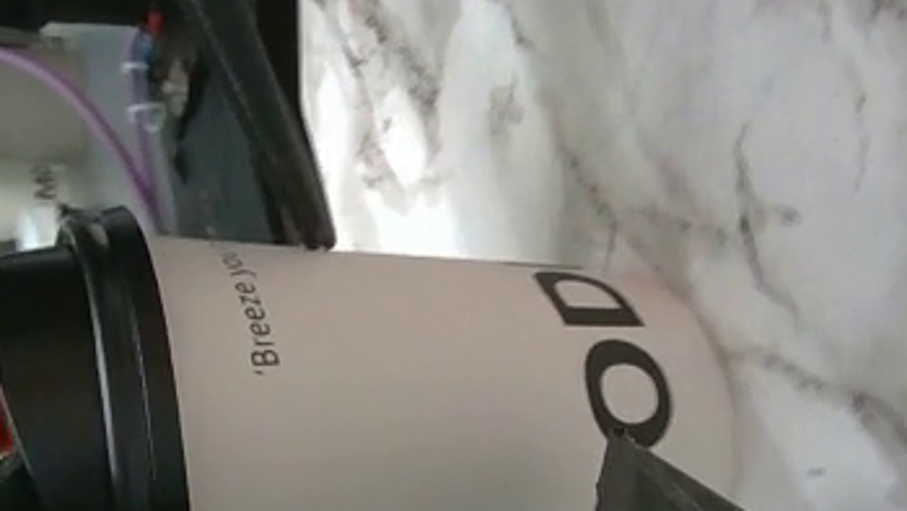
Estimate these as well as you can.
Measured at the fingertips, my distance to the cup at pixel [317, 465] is 0.6 cm.
